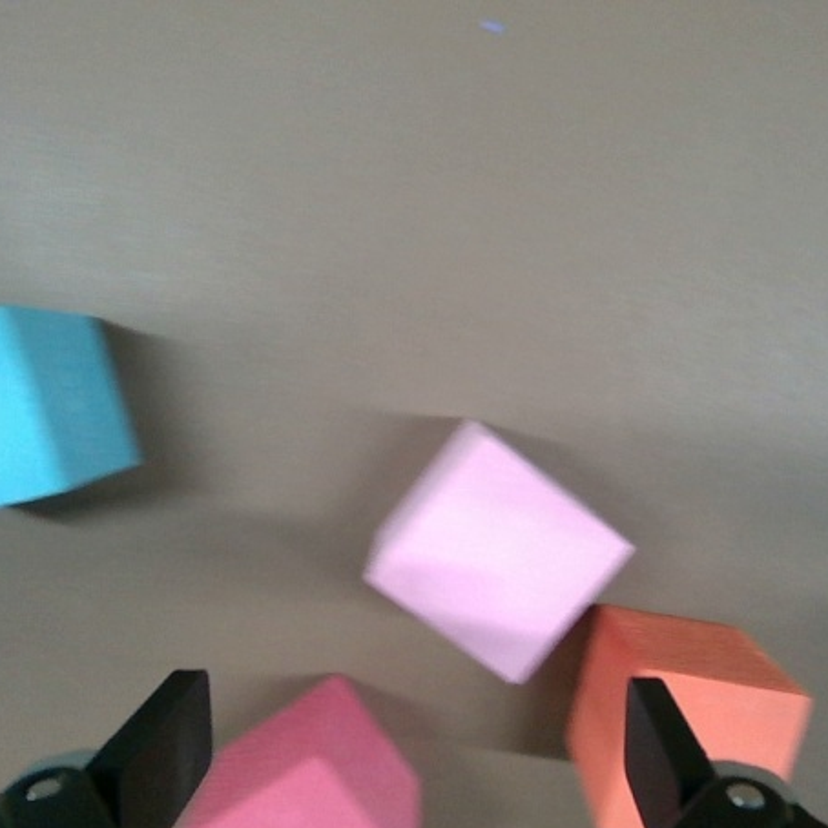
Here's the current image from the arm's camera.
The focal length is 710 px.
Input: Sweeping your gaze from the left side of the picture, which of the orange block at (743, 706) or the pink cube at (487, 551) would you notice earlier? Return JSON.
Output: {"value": "the pink cube"}
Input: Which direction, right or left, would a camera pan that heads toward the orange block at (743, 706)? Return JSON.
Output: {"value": "right"}
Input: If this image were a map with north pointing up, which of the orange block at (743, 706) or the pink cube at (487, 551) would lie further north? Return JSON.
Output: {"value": "the pink cube"}
